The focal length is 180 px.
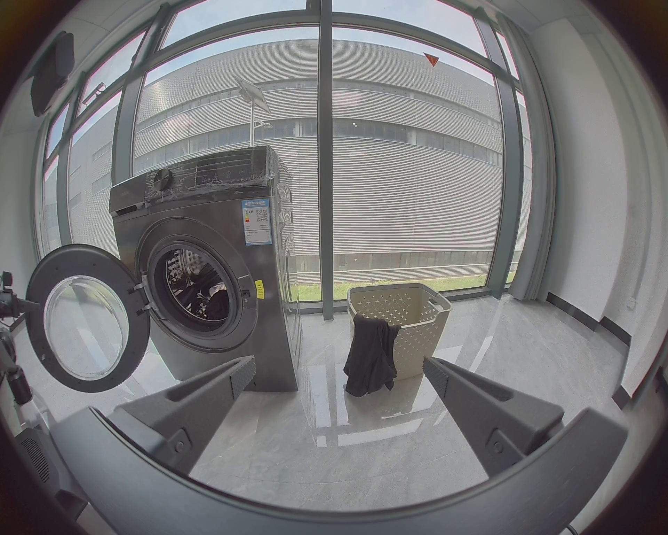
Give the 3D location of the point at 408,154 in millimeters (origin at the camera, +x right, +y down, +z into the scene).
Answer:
(454, -688, 948)

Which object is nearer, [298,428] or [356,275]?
[298,428]

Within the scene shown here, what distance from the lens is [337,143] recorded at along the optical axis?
2.935 feet

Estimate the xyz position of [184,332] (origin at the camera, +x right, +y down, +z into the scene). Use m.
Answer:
(-0.522, 0.230, 0.498)

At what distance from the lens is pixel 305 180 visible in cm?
95.2

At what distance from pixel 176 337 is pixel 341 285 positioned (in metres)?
0.940

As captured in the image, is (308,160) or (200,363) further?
(308,160)

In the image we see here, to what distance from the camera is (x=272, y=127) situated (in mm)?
832

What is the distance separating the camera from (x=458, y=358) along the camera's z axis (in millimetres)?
747

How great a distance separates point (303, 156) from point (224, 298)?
2.716ft

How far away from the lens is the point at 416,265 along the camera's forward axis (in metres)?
1.213

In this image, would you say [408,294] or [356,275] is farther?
[356,275]

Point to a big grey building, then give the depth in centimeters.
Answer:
(417, 173), 99.3 centimeters

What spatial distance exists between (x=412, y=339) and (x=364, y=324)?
21.1 cm

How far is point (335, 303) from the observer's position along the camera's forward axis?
3.964 feet

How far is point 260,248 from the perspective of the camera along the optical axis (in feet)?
1.411

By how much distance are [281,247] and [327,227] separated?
18.65 inches

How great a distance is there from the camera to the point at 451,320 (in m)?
1.053
